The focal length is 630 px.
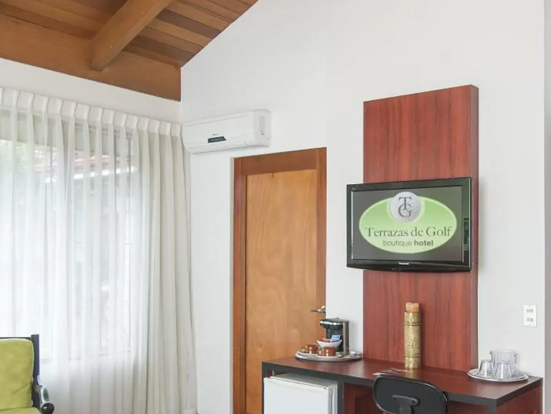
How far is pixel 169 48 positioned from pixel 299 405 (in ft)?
10.9

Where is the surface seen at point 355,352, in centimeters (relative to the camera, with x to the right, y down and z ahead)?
(52, 95, 403)

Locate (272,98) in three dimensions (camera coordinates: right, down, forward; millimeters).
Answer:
(-13, -855, 5071)

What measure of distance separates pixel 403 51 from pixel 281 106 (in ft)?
4.32

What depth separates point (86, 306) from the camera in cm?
495

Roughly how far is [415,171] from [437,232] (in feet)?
1.37

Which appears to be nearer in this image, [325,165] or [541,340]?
[541,340]

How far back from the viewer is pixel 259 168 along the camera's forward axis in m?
5.13

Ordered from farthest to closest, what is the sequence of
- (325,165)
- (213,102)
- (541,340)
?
(213,102) → (325,165) → (541,340)

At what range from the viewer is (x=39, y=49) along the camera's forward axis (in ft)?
16.1

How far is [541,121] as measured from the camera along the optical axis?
129 inches

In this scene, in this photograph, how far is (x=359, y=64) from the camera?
13.7 feet

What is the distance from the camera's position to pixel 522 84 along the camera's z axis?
337cm

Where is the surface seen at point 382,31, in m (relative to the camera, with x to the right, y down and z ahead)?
(0.70, -1.13, 4.06)

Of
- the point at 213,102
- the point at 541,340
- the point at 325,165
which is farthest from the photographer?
the point at 213,102

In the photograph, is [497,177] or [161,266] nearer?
[497,177]

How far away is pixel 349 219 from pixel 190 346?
224 centimetres

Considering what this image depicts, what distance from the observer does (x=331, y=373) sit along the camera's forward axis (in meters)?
3.45

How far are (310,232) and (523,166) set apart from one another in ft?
6.08

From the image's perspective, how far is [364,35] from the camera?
4170mm

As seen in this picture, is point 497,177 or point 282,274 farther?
point 282,274

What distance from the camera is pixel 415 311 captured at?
3.57m

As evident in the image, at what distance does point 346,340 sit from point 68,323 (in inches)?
83.5
